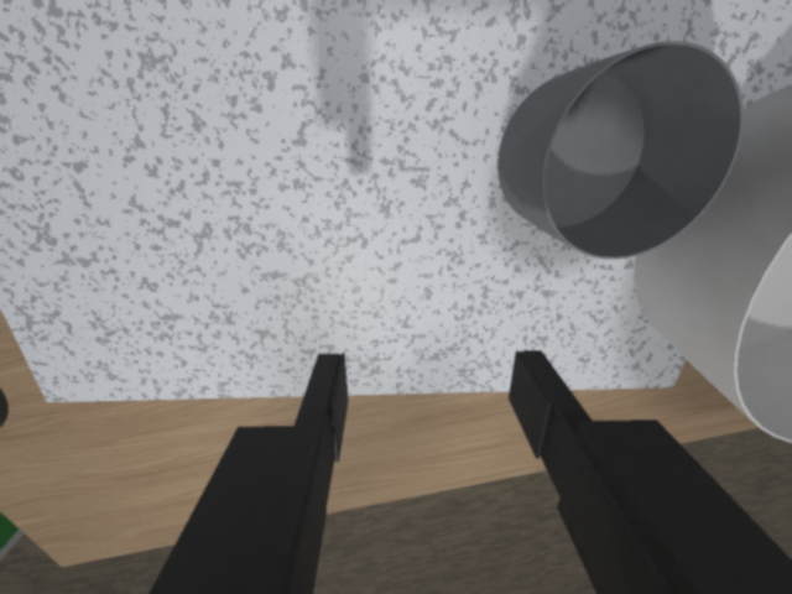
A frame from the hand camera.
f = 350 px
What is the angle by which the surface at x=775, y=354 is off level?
approx. 81 deg
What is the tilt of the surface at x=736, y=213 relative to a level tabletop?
approx. 82 deg
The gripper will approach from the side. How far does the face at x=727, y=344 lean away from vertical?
approx. 6 deg
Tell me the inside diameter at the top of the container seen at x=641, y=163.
approx. 89 millimeters
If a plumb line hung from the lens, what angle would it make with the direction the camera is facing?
approx. 26 deg
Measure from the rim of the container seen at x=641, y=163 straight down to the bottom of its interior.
approx. 57 millimeters
